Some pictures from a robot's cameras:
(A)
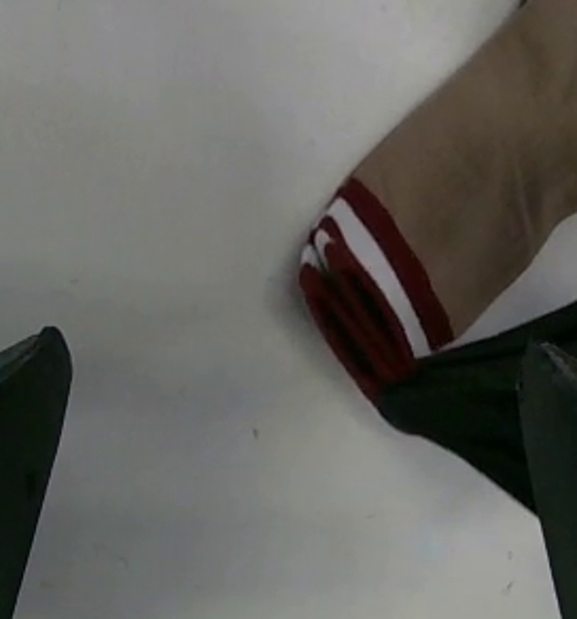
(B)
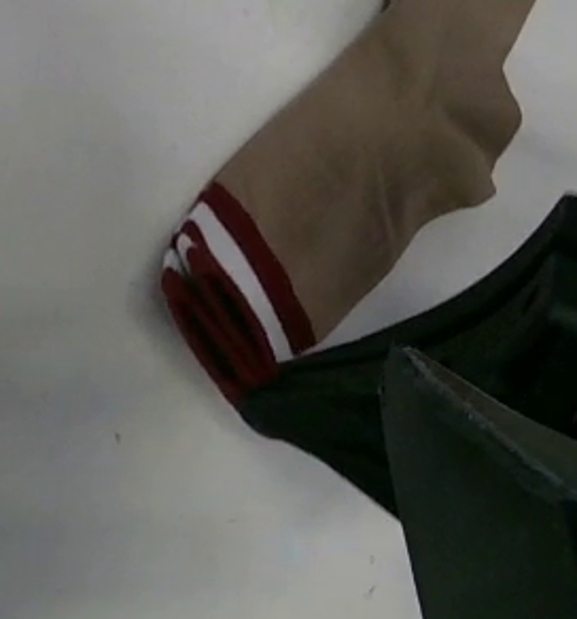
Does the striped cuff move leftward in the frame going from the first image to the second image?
Yes
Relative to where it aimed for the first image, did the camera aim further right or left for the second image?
Right
